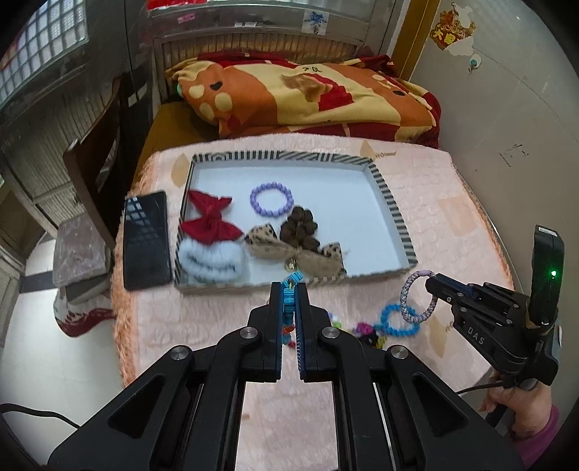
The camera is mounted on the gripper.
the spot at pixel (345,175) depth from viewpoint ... 400 millimetres.
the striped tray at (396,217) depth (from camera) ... 331 millimetres.
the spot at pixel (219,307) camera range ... 254 millimetres.
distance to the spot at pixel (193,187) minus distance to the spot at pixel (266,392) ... 116 millimetres.
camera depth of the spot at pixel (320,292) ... 283 millimetres.
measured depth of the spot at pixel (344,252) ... 317 millimetres.
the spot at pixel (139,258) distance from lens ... 259 millimetres.
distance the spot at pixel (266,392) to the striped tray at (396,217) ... 314 millimetres.
